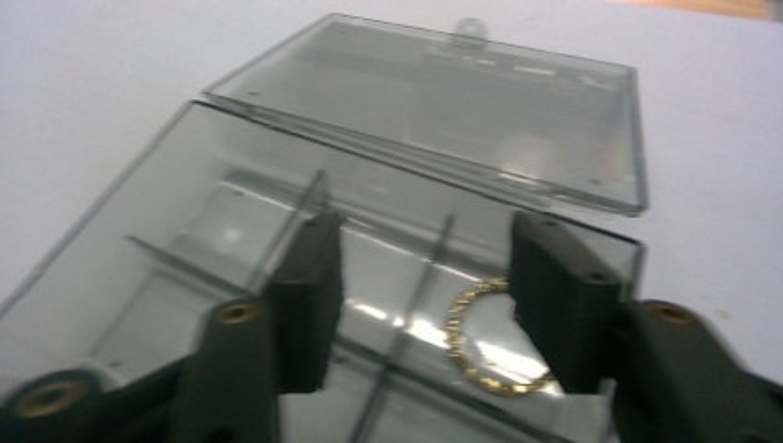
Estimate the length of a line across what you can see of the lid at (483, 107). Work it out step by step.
Real span ≈ 21.5 cm
Edges: (280, 45), (640, 156)
Span in the image = sqrt((640 - 280)^2 + (156 - 45)^2) = 377 px
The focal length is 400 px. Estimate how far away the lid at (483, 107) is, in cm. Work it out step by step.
Depth = focal length * real span / span in the image = 400 * 21.5 / 377 = 22.8 cm
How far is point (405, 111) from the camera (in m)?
0.215
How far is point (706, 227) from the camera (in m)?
0.172
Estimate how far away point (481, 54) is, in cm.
23.5
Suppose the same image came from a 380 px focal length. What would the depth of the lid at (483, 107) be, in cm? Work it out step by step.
Depth = focal length * real span / span in the image = 380 * 21.5 / 377 = 21.7 cm
